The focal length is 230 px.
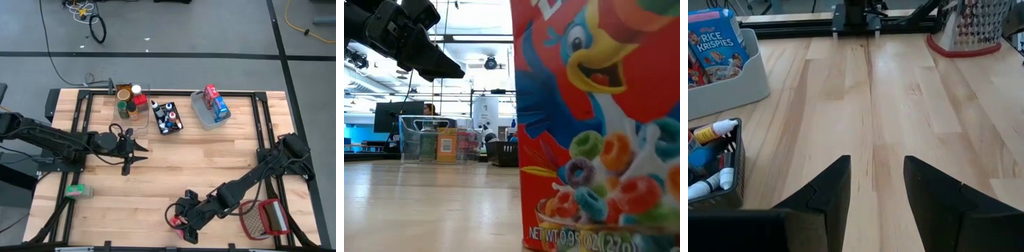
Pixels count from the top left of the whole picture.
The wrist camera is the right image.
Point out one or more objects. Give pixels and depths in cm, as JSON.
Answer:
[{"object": "small black bin", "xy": [730, 186], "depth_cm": 23.3}, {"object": "grey-blue bin", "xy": [737, 88], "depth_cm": 36.6}]

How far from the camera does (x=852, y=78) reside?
448 mm

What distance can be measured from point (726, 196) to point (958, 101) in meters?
0.36

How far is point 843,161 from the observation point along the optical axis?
99 millimetres

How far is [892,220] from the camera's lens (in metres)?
0.24

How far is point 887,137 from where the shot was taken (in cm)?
33.1

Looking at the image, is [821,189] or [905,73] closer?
[821,189]

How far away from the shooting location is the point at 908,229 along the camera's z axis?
0.24m

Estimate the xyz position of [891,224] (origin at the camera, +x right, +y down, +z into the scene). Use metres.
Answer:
(0.038, 0.106, 0.241)

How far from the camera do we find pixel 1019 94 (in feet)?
1.28

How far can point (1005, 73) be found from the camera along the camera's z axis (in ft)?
1.44

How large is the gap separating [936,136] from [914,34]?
35.8cm

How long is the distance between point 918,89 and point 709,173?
1.125ft

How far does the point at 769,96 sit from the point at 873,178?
0.25 m

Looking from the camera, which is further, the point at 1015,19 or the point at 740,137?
the point at 740,137

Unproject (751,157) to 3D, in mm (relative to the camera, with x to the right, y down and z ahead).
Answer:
(-145, 44, 314)

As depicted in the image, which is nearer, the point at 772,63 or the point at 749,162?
the point at 749,162

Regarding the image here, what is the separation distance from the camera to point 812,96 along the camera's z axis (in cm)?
40.9
